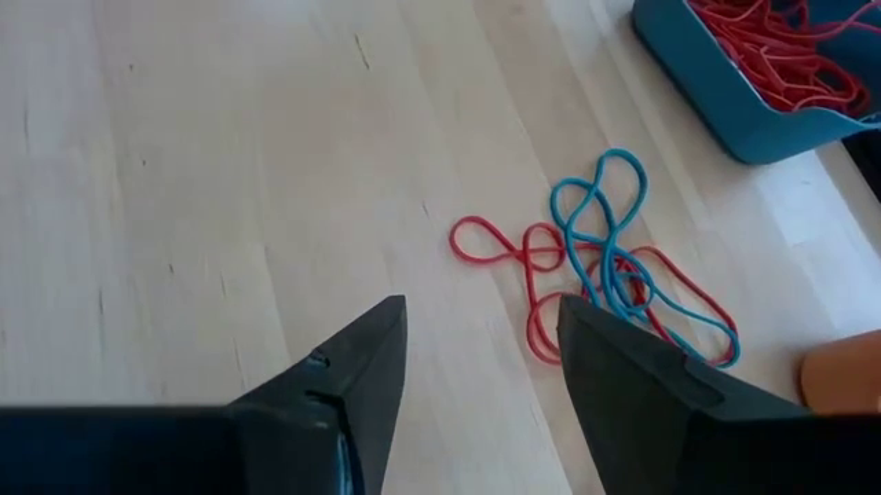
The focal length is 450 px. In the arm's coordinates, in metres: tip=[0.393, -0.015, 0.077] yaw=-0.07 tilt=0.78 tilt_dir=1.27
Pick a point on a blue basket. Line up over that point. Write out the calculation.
Blue basket: at (763, 135)
Going straight down, the gripper lands at: (420, 369)
Gap right in the picture ≈ 0.188 m
Gap up in the picture ≈ 0.129 m
Picture right, in the arm's axes = (cos(yaw), sin(yaw)) = (cos(-0.07), sin(-0.07)) = (0.998, -0.070)
Picture up, in the arm's axes = (-sin(yaw), cos(yaw)) = (0.070, 0.998)
Move = gap right × picture right + gap up × picture up = 0.188 × (0.998, -0.070) + 0.129 × (0.070, 0.998) = (0.197, 0.116) m
Goal = tip + move = (0.393, -0.015) + (0.197, 0.116) = (0.590, 0.101) m
Distance to move = √(0.197² + 0.116²) = 0.229 m
Lined up before the move (within 0.02 m)? 0.229 ≥ 0.02, so no
